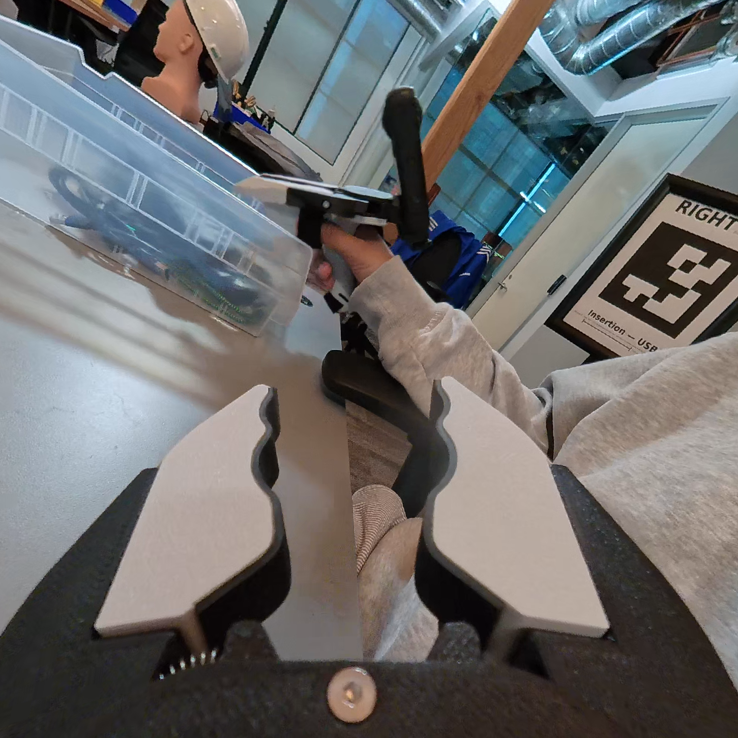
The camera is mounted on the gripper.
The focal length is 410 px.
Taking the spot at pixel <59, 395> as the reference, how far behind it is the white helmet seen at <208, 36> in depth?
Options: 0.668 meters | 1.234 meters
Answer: 1.234 meters
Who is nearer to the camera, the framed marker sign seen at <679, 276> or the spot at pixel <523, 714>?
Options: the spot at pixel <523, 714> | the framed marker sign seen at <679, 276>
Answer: the spot at pixel <523, 714>
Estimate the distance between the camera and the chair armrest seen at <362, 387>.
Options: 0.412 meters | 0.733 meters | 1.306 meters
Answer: 0.412 meters
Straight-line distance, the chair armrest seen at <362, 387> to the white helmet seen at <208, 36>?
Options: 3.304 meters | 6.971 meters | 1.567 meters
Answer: 1.567 meters
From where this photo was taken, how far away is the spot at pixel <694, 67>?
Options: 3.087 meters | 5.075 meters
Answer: 3.087 meters
